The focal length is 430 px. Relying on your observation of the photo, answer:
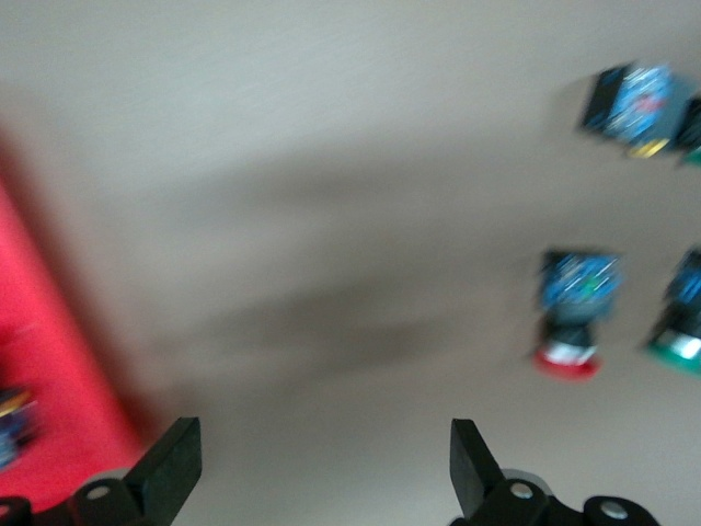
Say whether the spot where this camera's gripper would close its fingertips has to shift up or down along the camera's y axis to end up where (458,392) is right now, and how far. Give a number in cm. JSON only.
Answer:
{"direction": "down", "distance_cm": 2.4}

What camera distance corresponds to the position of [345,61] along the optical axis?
0.22 m

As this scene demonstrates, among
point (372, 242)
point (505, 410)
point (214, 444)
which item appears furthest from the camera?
point (505, 410)

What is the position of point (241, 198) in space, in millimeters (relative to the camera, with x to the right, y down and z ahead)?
(-63, -38, 236)

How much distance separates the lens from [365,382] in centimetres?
28.0

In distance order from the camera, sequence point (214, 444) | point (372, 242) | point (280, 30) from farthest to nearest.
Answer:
point (214, 444), point (372, 242), point (280, 30)

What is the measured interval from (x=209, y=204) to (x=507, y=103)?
177 millimetres

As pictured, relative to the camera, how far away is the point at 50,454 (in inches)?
10.43

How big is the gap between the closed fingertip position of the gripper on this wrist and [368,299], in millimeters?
109

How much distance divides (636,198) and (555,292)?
0.08 m

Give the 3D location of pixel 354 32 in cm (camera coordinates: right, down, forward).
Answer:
(0.0, -12.2, 21.9)

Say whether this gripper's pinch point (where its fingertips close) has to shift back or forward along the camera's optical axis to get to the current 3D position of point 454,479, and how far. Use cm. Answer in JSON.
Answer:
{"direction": "back", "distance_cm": 2.0}

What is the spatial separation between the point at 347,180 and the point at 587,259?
0.15m

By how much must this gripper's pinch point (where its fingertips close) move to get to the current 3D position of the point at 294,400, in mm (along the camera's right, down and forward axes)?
(-29, 25, 113)

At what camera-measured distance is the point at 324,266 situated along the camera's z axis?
254 mm

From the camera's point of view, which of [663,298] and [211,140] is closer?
[211,140]

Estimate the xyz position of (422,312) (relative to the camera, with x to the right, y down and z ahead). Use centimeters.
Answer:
(4.3, 2.9, 27.0)

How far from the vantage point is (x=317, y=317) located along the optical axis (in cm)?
26.3

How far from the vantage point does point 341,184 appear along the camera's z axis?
0.24m

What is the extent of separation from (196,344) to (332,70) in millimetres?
176

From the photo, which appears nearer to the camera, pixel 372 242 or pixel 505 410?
pixel 372 242

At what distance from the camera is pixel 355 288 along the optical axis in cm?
26.0

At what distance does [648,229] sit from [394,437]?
21.8cm

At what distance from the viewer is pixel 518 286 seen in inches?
10.76

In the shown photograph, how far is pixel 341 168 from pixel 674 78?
17.8cm

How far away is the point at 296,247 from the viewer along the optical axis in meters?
0.25

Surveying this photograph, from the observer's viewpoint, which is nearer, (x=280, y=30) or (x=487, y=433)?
(x=280, y=30)
